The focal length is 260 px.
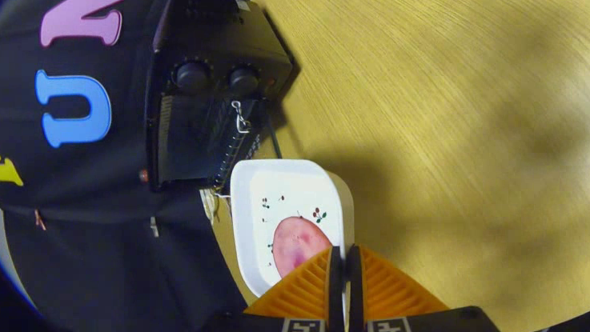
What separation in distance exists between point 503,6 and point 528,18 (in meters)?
0.028

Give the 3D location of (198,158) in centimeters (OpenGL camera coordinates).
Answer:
(-18.0, 1.1, -45.2)

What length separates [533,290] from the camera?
12.0 centimetres

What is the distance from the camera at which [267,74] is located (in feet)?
1.053

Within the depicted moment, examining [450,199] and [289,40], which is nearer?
[450,199]

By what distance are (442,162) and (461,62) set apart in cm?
10.3

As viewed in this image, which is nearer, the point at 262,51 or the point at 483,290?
the point at 483,290

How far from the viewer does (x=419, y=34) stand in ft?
0.627

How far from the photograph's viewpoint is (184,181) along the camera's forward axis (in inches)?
19.91

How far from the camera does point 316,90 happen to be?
0.311 meters

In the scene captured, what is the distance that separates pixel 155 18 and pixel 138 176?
0.691 m

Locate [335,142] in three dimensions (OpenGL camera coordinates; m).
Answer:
(0.046, 0.030, -0.292)

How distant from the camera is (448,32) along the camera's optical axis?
0.168m

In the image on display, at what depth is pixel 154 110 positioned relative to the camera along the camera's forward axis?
30.5 cm

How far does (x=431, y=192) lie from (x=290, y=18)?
0.357m

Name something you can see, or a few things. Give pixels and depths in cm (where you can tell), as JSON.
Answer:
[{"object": "white dish", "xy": [278, 206]}, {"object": "food", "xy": [296, 242]}, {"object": "wooden table", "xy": [511, 86], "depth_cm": 13.5}, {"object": "toaster oven", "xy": [206, 86], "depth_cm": 29.3}]

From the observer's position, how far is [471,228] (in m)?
0.173

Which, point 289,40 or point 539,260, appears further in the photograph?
point 289,40
